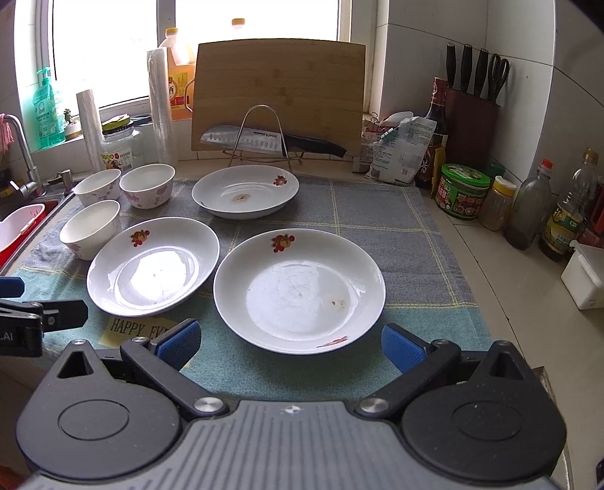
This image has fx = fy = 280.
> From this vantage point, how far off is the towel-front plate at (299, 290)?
It's 32.8 cm away.
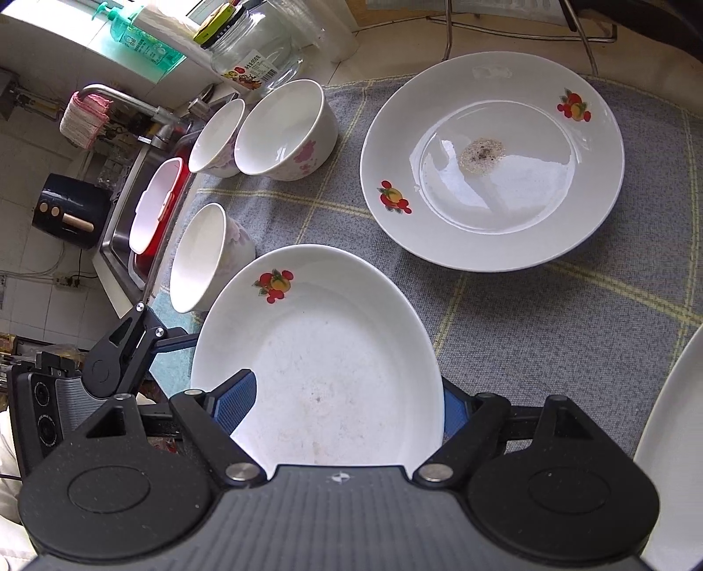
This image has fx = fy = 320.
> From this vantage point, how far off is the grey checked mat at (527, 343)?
It's 16.6 cm away.
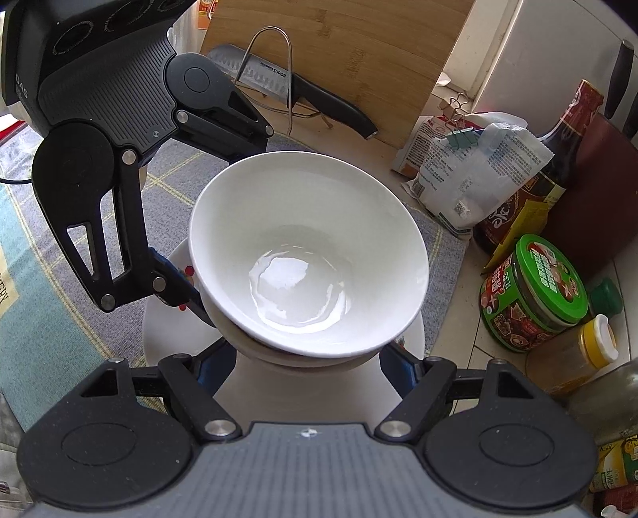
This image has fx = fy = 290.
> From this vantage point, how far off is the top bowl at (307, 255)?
It's 15.7 cm away.
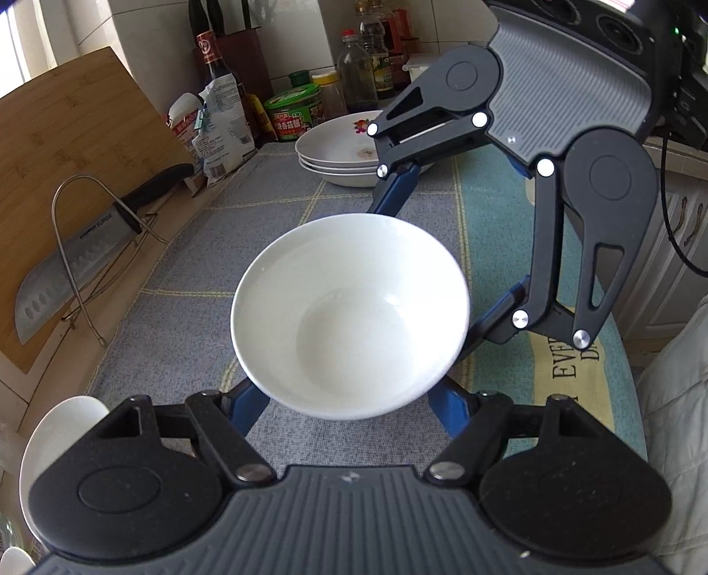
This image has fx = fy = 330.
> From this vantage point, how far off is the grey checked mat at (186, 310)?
It's 27.3 cm away.
